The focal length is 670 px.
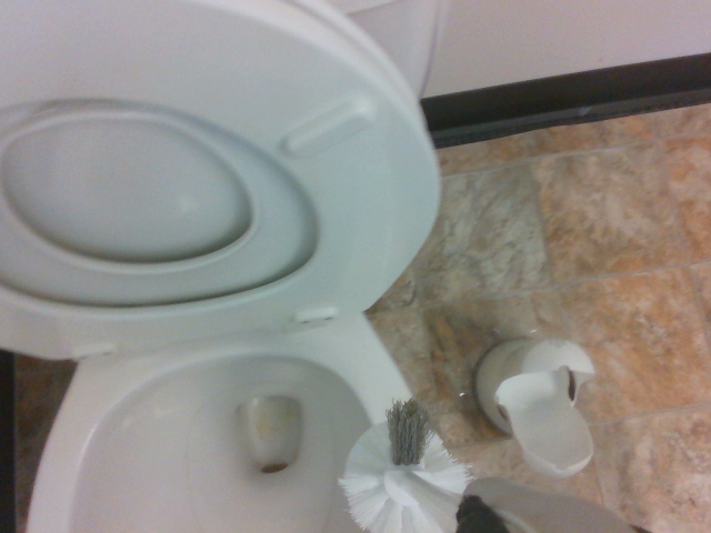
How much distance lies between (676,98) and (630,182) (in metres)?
0.157

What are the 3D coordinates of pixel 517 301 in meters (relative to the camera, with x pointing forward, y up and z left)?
(0.953, -0.062, -0.225)

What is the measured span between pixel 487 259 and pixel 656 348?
0.256 metres

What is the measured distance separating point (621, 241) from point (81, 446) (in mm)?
754

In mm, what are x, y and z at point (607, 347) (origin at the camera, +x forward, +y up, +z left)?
(932, -123, -342)

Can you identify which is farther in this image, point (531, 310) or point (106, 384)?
point (531, 310)

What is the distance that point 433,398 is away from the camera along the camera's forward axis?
0.913 m

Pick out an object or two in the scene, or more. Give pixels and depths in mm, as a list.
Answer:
- bowl [167, 443]: 720 mm

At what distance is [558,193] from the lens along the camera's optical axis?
39.41 inches

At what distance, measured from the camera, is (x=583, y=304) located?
3.116 feet

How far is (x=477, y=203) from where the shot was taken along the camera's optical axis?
3.273 feet

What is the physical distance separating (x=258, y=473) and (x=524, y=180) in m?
0.561

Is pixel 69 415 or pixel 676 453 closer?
pixel 69 415

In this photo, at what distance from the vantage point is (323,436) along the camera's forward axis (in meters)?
0.777

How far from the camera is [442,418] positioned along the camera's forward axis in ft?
2.979

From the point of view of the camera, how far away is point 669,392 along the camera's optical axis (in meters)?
0.913

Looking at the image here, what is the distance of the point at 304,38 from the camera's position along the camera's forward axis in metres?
0.306
